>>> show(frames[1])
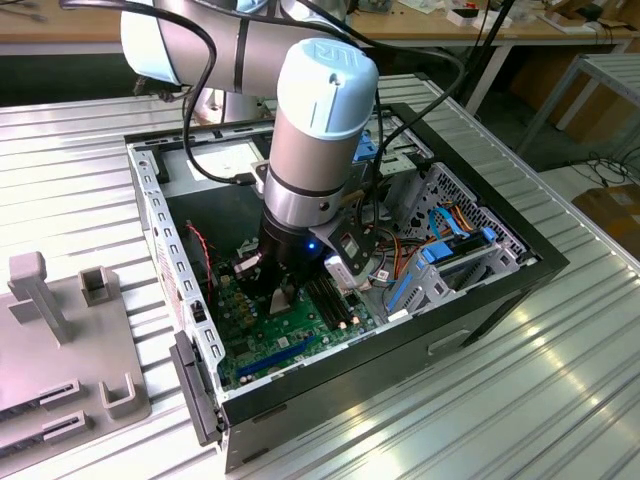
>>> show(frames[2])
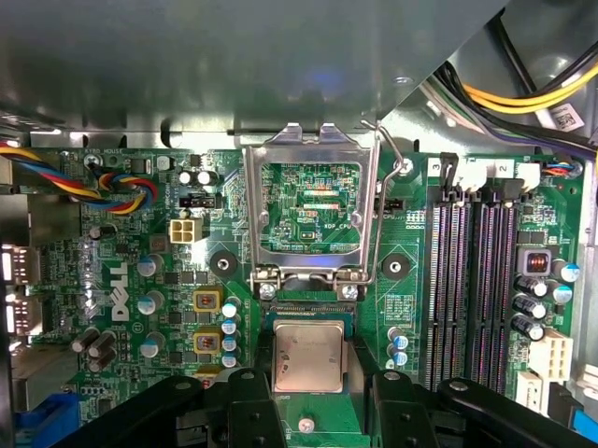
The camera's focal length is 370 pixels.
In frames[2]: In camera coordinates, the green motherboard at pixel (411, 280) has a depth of sixteen centimetres.
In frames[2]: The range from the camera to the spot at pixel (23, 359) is fifteen centimetres.
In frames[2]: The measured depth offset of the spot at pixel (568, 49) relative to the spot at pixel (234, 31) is ten centimetres.
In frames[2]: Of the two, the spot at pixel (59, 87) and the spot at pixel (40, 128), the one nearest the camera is the spot at pixel (59, 87).
